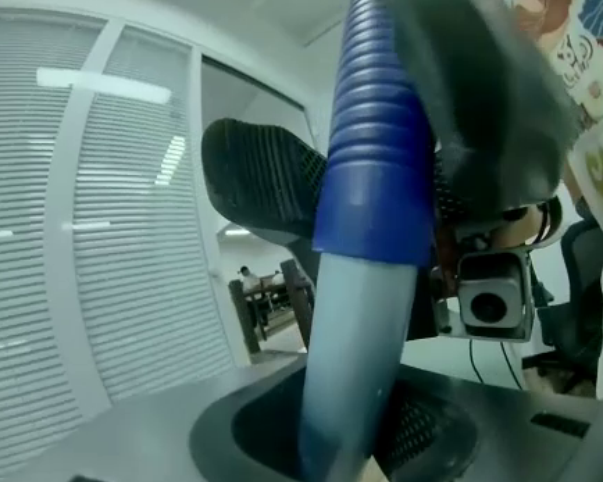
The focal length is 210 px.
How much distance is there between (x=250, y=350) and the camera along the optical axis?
11.910 ft

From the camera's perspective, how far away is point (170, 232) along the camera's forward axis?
65.5cm

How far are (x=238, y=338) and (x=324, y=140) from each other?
138.0 cm

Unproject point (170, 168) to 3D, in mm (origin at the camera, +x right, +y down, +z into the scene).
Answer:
(-488, -269, 707)

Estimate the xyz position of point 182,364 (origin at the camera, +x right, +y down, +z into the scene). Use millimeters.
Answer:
(-380, 379, 558)

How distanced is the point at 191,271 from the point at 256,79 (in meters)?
1.246

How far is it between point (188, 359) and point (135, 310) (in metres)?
0.220

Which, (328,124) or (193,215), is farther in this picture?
(328,124)

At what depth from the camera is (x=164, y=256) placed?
62.3 cm

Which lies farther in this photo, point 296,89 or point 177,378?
point 296,89

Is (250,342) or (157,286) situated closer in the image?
(157,286)

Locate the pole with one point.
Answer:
(349, 356)

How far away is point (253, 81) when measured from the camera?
1.173 meters

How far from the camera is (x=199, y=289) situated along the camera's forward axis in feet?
2.214

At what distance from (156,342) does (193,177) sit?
0.593 meters

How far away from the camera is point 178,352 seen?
0.564m

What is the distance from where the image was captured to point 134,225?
1.892 feet

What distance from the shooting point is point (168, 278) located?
614 millimetres
